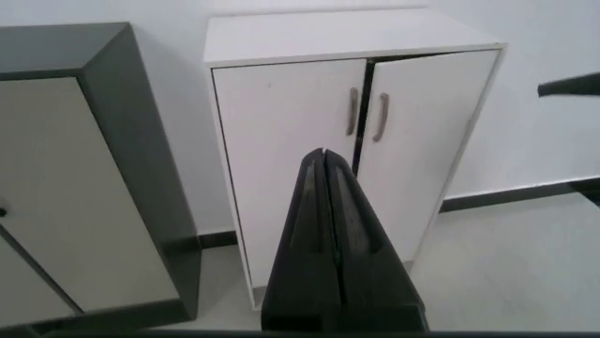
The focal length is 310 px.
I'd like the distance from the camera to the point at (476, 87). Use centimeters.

59

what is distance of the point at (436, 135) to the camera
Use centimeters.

66

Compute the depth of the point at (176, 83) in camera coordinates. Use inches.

29

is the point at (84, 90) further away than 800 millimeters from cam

no

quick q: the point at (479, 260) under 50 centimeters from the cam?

no

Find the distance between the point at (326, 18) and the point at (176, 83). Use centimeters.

38

